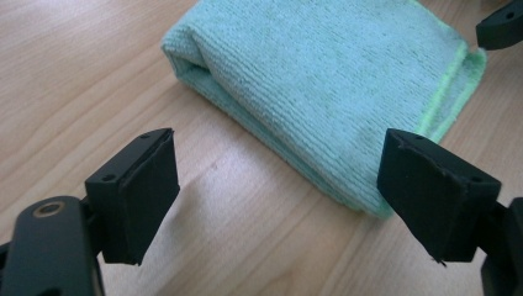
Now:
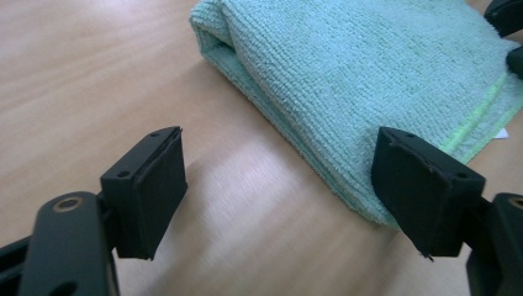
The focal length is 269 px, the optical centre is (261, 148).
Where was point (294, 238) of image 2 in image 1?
[166, 120]
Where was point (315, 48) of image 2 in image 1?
moved
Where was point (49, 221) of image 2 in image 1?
on the gripper
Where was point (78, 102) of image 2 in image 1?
out of view
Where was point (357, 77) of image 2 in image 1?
moved
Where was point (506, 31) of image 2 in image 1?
moved
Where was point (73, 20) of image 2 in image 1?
out of view
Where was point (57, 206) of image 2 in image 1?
on the gripper
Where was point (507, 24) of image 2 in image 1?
moved
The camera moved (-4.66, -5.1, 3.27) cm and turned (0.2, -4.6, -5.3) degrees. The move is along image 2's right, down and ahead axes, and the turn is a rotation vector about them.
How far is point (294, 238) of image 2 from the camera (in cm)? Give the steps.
Same point in image 1: (166, 120)
Lens distortion: small
Corrected for the turn = (166, 120) rotated by (-0.2, 4.6, 5.3) degrees = (193, 114)
Parallax in y = 114 - 238 = -124 px
Pixels from centre = 114 - 148 = -34 px
Depth = (focal length * move down - pixels from centre * move ahead) / parallax = (269 * (-5.1) - (-34) * 3.27) / (-124) = (-1371.9 - (-111.18)) / (-124) = -1260.72 / (-124) = 10.2 cm
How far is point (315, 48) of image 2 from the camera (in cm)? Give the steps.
Same point in image 1: it moved, so can't triangulate
Depth: about 9.9 cm
